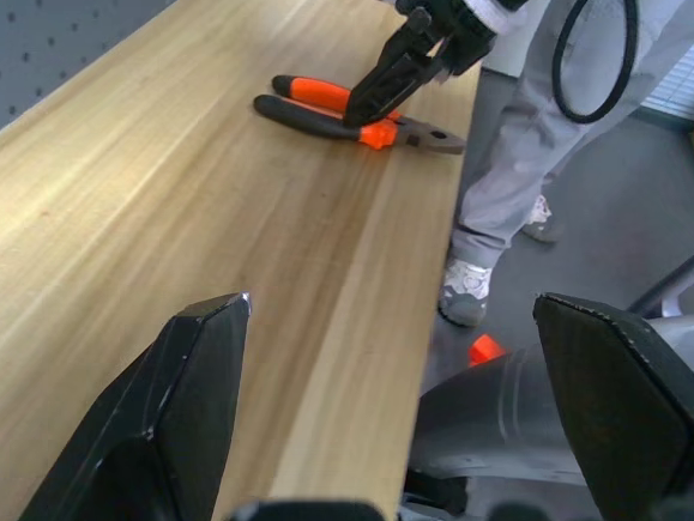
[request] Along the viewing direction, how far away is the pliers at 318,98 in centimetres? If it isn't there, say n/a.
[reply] 37.3
